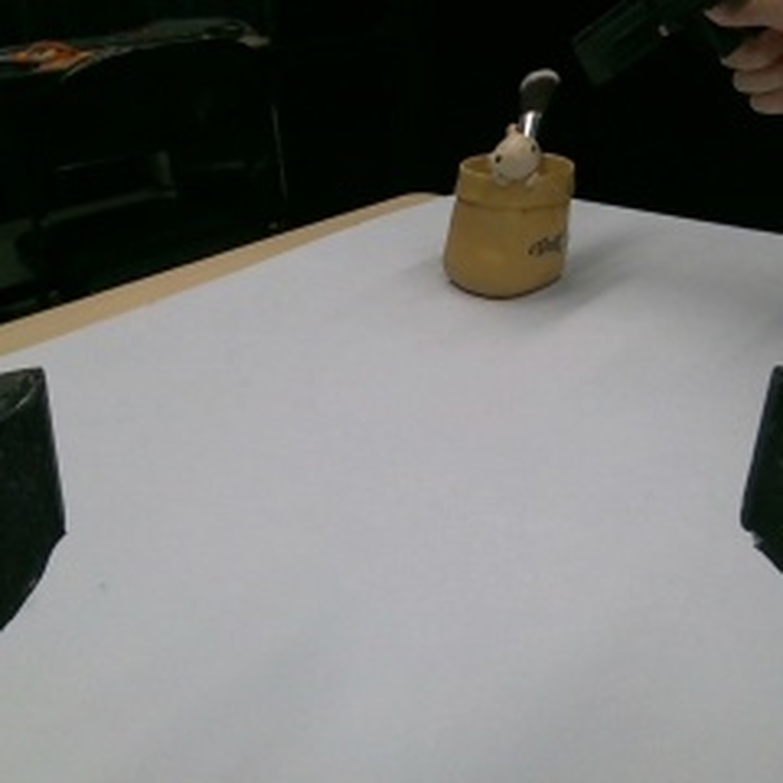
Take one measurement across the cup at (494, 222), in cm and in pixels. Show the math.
True size: about 7.3 cm
Edge pixels: (451, 218), (565, 230)
Size in pixels = sqrt((565 - 451)^2 + (230 - 218)^2) = 115 px
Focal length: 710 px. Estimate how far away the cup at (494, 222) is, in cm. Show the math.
Depth = focal length * true size / size in pixels = 710 * 7.3 / 115 = 45.1 cm
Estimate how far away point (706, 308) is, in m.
0.441
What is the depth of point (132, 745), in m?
0.204
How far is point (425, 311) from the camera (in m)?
0.459
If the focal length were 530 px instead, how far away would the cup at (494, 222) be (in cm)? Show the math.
Depth = focal length * true size / size in pixels = 530 * 7.3 / 115 = 33.6 cm
